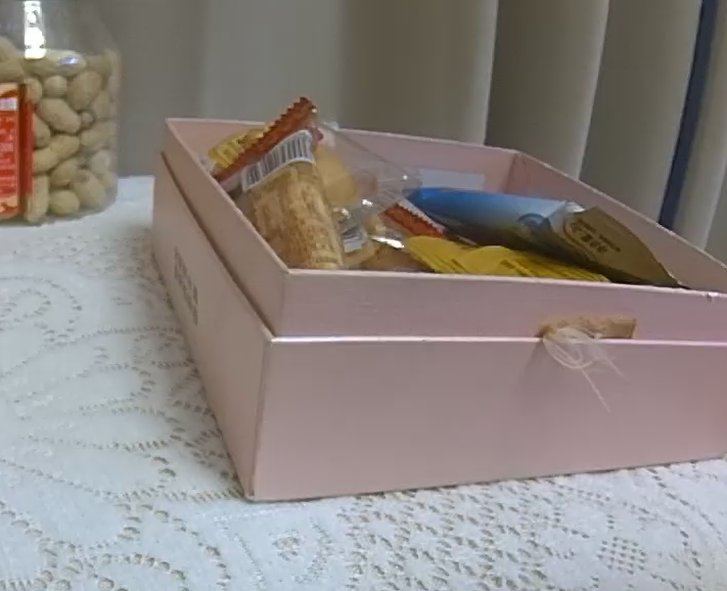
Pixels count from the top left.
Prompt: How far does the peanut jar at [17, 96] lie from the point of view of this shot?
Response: 35.6cm or so.

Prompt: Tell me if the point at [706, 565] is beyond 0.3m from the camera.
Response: No

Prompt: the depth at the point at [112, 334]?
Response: The point at [112, 334] sits about 28.4cm away.

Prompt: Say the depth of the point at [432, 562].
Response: I'd estimate 19.8cm.

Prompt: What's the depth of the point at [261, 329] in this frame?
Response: Somewhere near 19.4cm.

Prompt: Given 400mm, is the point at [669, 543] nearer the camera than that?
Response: Yes

